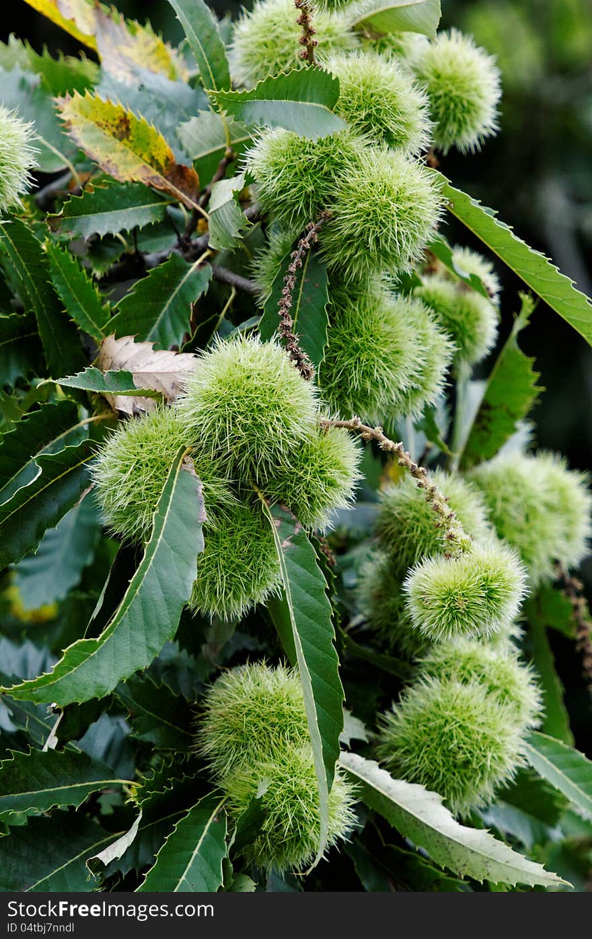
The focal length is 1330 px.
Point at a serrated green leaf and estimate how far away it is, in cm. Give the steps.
Location: (312, 647)
Edges: (284, 509), (321, 855)
Size in the image = √((321 − 284)² + (855 − 509)²) = 348 px
True size ≈ 15.2 cm
Depth = focal length × true size ÷ size in the image = 1330 × 15.2 ÷ 348 = 58.1 cm
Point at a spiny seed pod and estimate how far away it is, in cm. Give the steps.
Location: (248, 407)
Edges: (231, 340), (265, 479)
Size in the image = √((265 − 231)² + (479 − 340)²) = 143 px
True size ≈ 6.3 cm
Depth = focal length × true size ÷ size in the image = 1330 × 6.3 ÷ 143 = 58.6 cm
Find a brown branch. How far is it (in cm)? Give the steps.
Location: (288, 293)
Edges: (302, 376), (311, 222)
Size in the image = √((311 − 302)² + (376 − 222)²) = 154 px
True size ≈ 7.1 cm
Depth = focal length × true size ÷ size in the image = 1330 × 7.1 ÷ 154 = 61.3 cm
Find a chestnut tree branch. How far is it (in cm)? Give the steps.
Location: (420, 479)
Edges: (354, 417), (469, 547)
Size in the image = √((469 − 354)² + (547 − 417)²) = 174 px
True size ≈ 7.9 cm
Depth = focal length × true size ÷ size in the image = 1330 × 7.9 ÷ 174 = 60.4 cm
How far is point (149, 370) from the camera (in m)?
0.616
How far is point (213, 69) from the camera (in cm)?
69.4
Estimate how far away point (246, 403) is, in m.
0.578
